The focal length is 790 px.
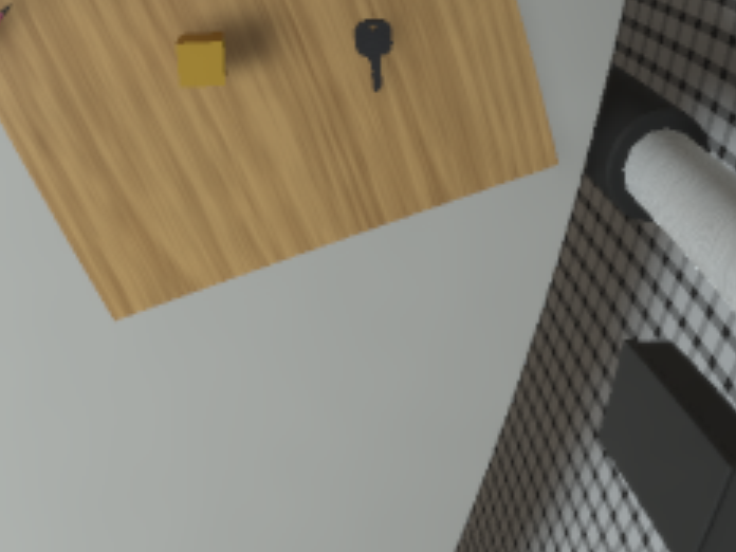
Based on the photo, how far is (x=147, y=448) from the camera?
656 mm

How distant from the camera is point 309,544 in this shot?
74.1cm

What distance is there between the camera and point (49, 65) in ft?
1.574

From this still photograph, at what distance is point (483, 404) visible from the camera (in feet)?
2.216

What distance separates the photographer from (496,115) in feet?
1.780

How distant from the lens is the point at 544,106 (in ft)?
1.783

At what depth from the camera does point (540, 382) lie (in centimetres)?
115.8
